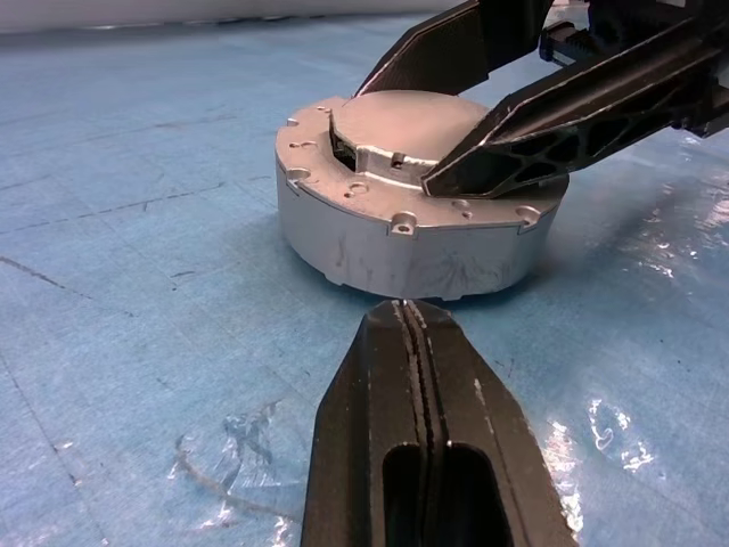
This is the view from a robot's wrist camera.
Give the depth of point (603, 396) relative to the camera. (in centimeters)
~11.3 centimeters
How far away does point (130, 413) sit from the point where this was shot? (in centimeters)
~10.2 centimeters
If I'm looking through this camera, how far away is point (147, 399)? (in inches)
~4.2 inches
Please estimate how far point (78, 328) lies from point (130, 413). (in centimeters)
~3.7 centimeters
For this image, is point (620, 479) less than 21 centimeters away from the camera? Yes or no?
yes
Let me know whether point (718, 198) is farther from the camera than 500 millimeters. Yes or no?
no
